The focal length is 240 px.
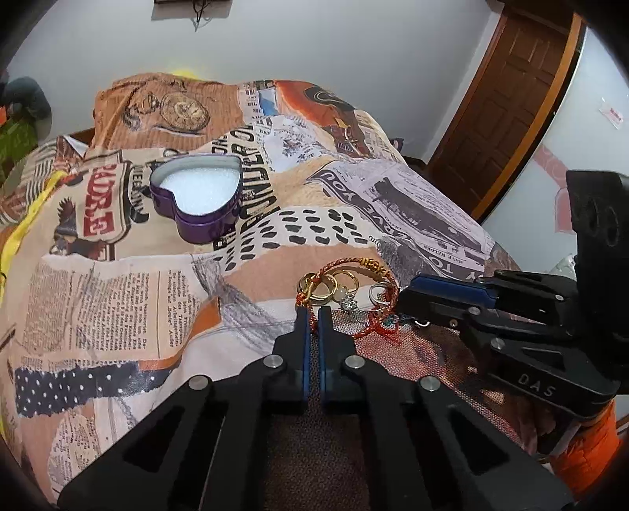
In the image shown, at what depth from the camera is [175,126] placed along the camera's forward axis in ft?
1.288

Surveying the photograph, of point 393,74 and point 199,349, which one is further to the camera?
point 393,74

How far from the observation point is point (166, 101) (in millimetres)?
379

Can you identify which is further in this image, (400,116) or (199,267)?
(400,116)

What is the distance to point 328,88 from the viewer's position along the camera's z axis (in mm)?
1266

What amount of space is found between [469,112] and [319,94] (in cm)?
167.1

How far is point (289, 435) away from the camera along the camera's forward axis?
77mm

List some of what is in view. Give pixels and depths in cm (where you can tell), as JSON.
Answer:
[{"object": "red cord bracelet", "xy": [313, 320]}, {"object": "wooden door", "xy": [507, 98]}, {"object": "bedspread", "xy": [118, 299], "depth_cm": 13.4}, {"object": "open purple heart-shaped tin", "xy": [199, 197], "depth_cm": 20.0}]

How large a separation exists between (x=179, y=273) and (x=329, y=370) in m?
0.150

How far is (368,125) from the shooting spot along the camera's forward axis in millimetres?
606

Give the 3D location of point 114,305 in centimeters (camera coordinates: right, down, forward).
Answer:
(-14.8, 3.8, 12.9)

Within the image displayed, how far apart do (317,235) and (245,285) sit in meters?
0.069

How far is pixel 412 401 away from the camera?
0.061 m

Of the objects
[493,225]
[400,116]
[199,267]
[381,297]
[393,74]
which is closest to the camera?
[381,297]

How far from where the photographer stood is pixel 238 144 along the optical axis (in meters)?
0.309

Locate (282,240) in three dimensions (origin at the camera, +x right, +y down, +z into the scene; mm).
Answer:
(-23, -9, 169)

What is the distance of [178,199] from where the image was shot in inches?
7.55

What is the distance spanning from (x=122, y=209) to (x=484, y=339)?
31.4 centimetres
